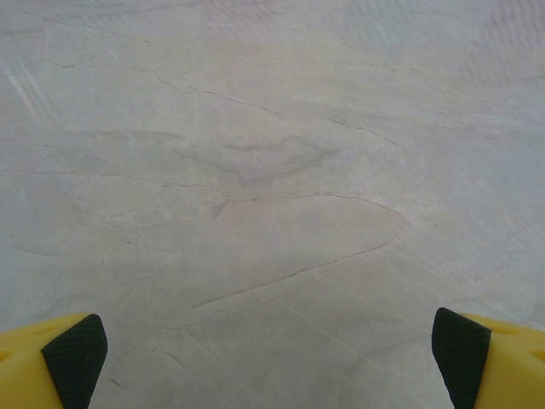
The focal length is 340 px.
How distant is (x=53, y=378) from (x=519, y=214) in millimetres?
224

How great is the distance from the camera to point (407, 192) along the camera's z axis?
19.2 centimetres

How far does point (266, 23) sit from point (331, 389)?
29.6 cm

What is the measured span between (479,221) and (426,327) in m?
0.073

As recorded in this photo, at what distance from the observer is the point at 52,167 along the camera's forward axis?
192 mm

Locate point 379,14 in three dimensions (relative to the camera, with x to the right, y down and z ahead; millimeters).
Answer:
(110, -188, 325)

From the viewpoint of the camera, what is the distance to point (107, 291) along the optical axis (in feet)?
0.493

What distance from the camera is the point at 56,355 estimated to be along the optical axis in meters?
0.077

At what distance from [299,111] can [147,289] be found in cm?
15.1

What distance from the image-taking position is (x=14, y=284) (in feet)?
0.494

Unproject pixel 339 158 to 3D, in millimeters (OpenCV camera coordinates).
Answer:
(44, -29, 206)

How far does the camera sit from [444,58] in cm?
28.1

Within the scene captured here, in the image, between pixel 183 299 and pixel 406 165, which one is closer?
pixel 183 299

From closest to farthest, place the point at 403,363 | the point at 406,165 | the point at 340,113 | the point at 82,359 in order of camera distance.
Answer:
the point at 82,359
the point at 403,363
the point at 406,165
the point at 340,113

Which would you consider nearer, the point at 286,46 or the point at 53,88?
the point at 53,88

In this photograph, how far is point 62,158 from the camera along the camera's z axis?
0.645 feet

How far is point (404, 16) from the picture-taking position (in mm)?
323

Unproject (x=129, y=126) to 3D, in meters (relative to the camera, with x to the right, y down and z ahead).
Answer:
(-0.090, -0.051, 0.215)

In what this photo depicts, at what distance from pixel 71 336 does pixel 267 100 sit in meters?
0.193

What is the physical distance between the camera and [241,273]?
159mm

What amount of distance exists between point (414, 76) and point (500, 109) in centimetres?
6.6

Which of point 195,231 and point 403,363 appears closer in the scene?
point 403,363

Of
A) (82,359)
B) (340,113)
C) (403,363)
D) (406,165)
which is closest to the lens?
(82,359)
